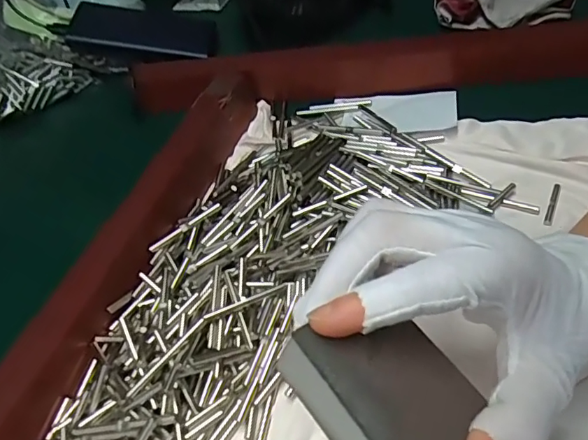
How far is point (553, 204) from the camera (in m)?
0.336
